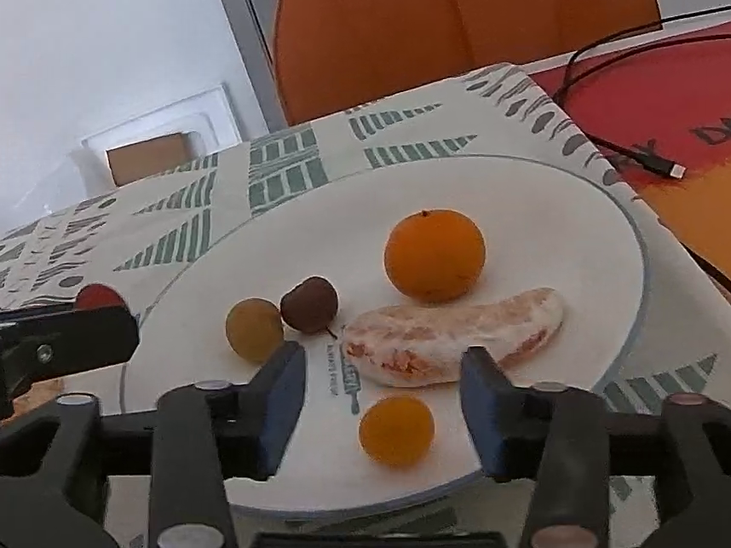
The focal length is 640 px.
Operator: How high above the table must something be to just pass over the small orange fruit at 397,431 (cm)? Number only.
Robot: 3.1
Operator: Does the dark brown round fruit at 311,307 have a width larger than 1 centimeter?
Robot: yes
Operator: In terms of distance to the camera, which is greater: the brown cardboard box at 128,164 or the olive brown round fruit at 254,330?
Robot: brown cardboard box
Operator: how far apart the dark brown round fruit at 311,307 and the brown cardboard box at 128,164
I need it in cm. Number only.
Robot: 162.1
